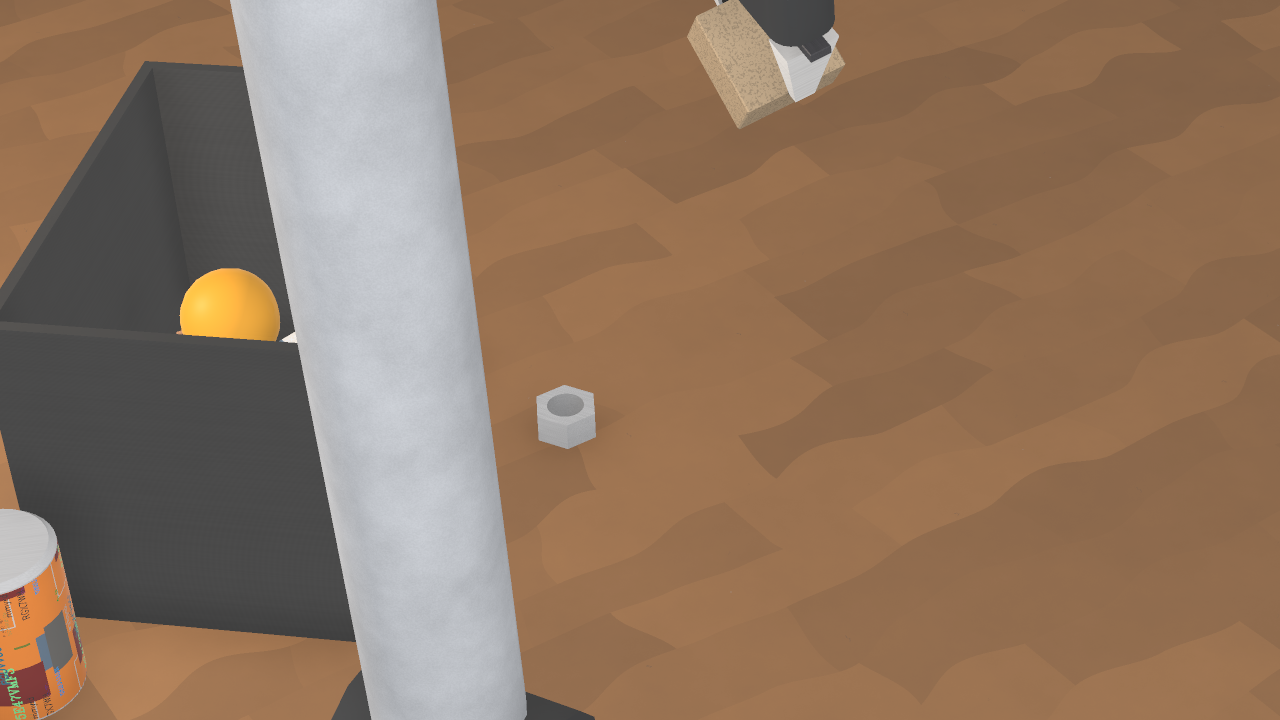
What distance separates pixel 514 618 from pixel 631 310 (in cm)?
62.6

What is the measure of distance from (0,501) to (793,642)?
0.532 metres

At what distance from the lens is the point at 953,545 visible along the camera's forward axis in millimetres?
1454

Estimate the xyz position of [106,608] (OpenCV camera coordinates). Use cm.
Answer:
(-32.7, 15.2, 141.2)

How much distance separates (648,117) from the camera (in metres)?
1.876

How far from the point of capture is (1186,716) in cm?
133.2

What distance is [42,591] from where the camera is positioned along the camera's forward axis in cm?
130.2

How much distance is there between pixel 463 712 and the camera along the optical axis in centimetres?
105.6

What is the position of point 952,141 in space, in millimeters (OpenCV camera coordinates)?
(249, -174, 1836)

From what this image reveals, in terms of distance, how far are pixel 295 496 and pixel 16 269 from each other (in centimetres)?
20.9

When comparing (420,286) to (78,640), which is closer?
(420,286)

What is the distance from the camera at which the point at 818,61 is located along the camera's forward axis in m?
1.206

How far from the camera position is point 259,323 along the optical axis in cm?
148.4

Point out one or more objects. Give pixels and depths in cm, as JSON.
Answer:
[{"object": "nut", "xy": [566, 416], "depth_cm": 156.6}]

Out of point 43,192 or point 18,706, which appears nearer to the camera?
point 18,706

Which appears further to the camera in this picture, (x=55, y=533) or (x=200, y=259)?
(x=200, y=259)

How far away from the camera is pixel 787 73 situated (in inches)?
47.45

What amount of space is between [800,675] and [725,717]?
0.056 meters
